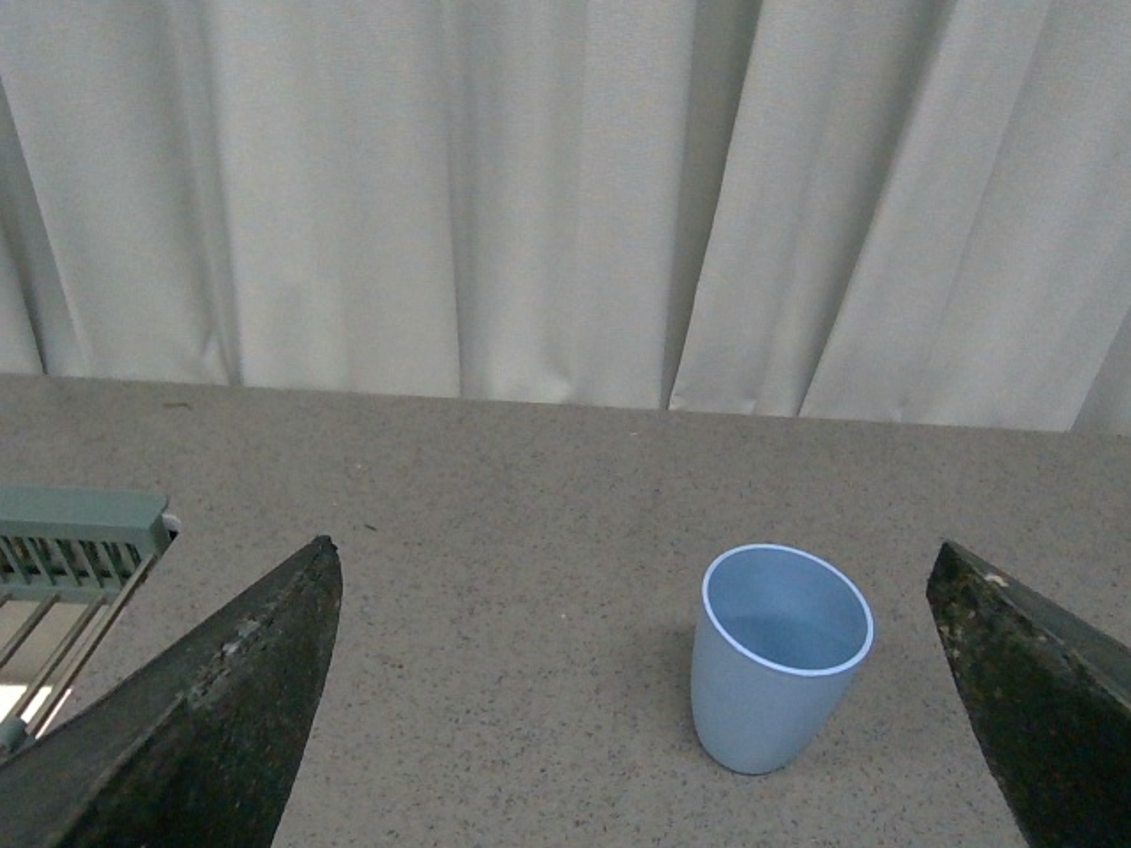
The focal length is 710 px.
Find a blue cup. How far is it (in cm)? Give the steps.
Location: (783, 635)
Edge pixels: (765, 770), (795, 550)
Apparent size = sqrt((795 - 765)^2 + (770 - 550)^2) = 222 px
Real size: about 11.2 cm
Distance from the camera = focal length * real size / apparent size = 710 * 11.2 / 222 = 35.8 cm
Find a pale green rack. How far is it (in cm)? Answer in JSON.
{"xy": [80, 548], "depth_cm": 47.5}
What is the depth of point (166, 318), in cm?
61.7
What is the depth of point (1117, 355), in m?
0.646
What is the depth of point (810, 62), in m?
0.495
